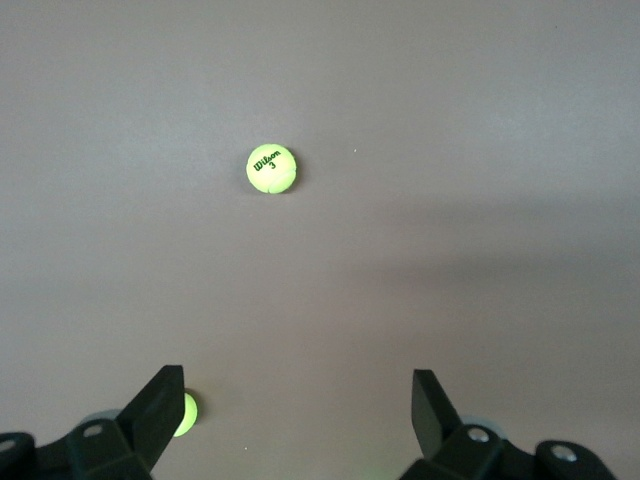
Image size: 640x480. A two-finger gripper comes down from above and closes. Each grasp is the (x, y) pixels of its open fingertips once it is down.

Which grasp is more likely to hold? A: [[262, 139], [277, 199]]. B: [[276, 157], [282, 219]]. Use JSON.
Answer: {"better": "A", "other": "finger_hits_object"}

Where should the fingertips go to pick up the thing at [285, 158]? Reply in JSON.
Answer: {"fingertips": [[271, 199], [274, 137]]}

